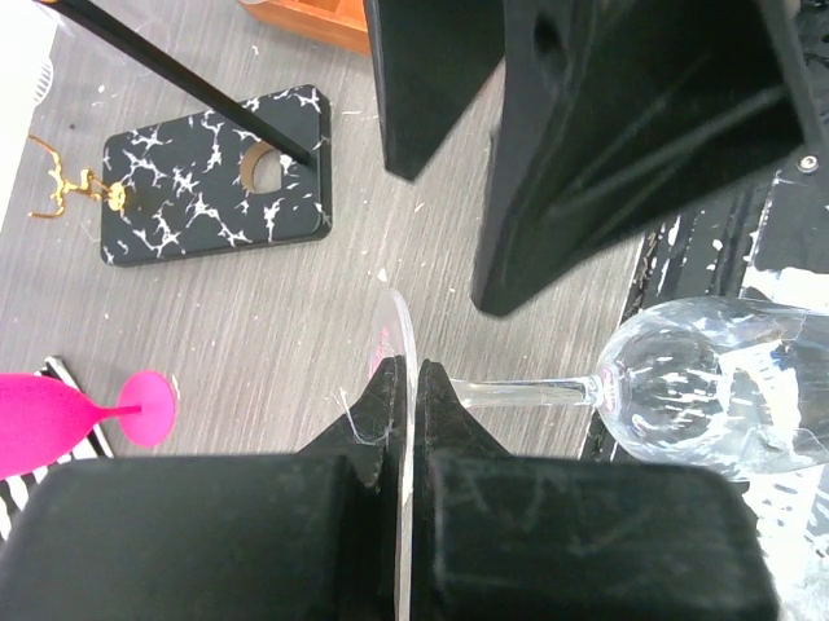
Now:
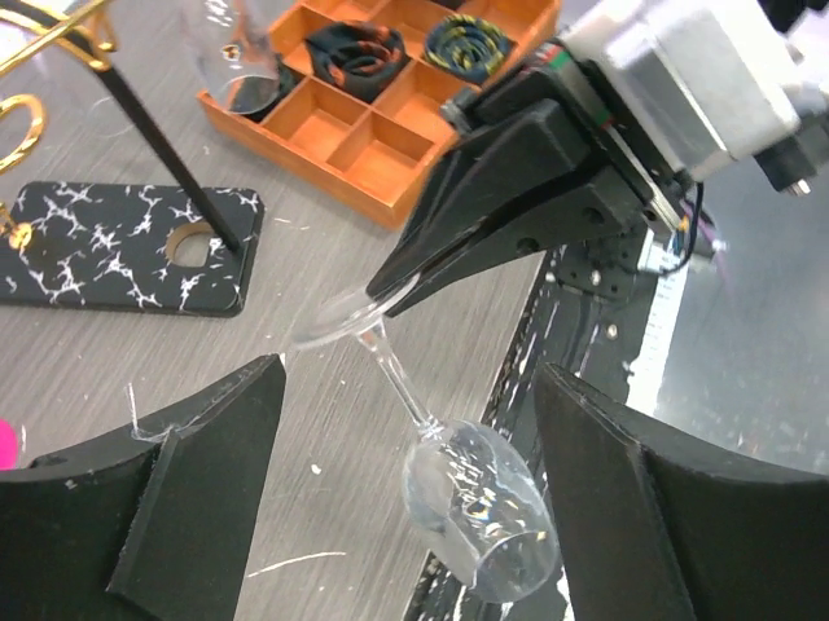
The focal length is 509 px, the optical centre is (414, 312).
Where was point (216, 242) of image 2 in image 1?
[287, 159]
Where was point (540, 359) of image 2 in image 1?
[698, 221]
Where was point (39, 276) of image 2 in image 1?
[142, 233]
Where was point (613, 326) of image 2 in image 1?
[809, 158]
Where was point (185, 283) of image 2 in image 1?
[268, 212]
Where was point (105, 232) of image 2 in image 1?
[183, 174]
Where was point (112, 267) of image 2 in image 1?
[198, 210]
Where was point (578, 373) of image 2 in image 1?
[756, 231]
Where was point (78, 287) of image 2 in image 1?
[176, 238]
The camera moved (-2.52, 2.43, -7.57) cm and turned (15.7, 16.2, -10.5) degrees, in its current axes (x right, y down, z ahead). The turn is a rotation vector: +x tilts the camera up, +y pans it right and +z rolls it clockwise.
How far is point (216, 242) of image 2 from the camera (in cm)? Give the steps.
Match in image 1: (287, 159)
Lens distortion: small
Without the rotation = (287, 159) rotated by (-15.7, -16.2, 10.5) degrees = (150, 259)
Parallax in x = 150 - 216 = -66 px
Pixels from centre = 150 - 414 = -264 px
Depth = (focal length * move right - pixels from centre * move ahead) / parallax = (509 * (-2.52) - (-264) * (-7.57)) / (-66) = (-1282.68 - 1998.48) / (-66) = -3281.16 / (-66) = 49.7 cm
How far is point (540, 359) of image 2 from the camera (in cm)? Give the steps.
Match in image 1: (698, 221)
Lens distortion: small
Without the rotation = (698, 221) rotated by (-15.7, -16.2, 10.5) degrees = (530, 399)
Parallax in y = 399 - 359 = 40 px
Pixels from centre = 399 - 312 = 87 px
Depth = (focal length * move down - pixels from centre * move ahead) / parallax = (509 * 2.43 - 87 * (-7.57)) / 40 = (1236.87 - (-658.59)) / 40 = 1895.46 / 40 = 47.4 cm
